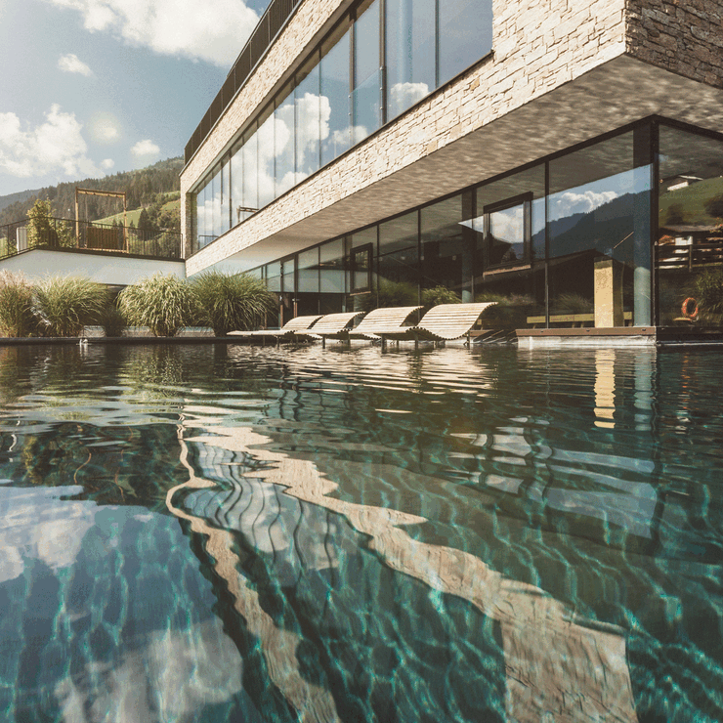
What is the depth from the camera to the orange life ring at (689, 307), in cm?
814.8
